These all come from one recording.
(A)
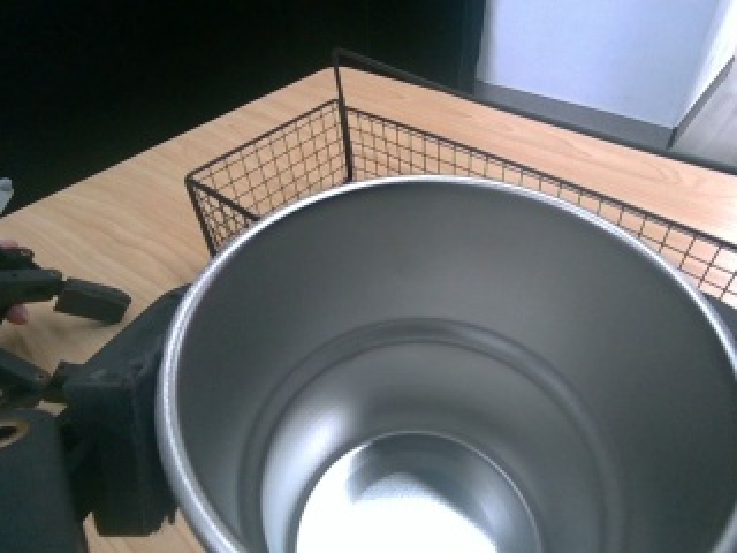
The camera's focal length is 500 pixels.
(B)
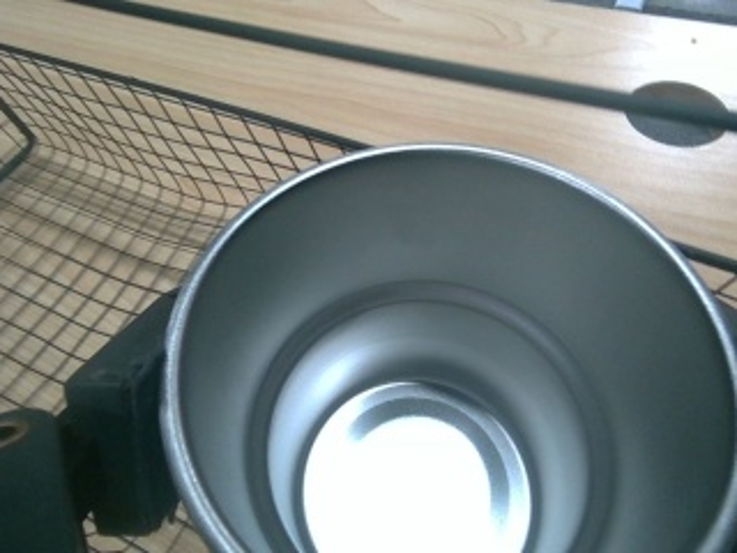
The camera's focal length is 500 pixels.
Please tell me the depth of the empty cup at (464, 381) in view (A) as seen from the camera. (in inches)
Looks like 4.5 inches.

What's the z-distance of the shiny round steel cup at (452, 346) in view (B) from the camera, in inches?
4.4 inches, roughly.

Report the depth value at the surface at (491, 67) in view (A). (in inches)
About 80.6 inches from the camera.

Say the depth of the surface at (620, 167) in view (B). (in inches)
I'd say 9.4 inches.

